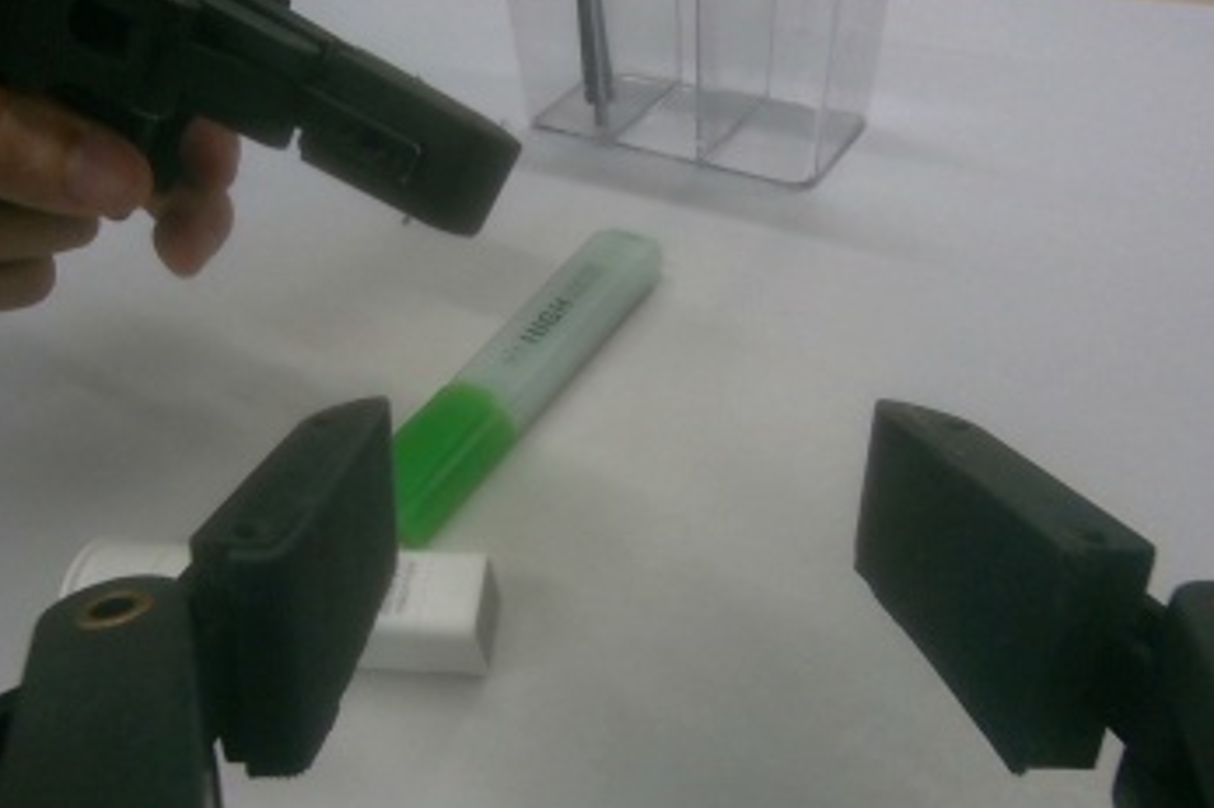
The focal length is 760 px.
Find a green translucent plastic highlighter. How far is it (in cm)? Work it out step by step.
Location: (460, 435)
Edge pixels: (482, 351), (545, 406)
Apparent size = √((545 − 482)² + (406 − 351)²) = 84 px
Actual size ≈ 2.3 cm
Depth = focal length × actual size ÷ apparent size = 760 × 2.3 ÷ 84 = 20.8 cm
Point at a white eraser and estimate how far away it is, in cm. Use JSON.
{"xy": [432, 631], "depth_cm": 14.7}
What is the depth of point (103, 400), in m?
0.24
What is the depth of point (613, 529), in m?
0.18
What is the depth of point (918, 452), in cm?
8.6
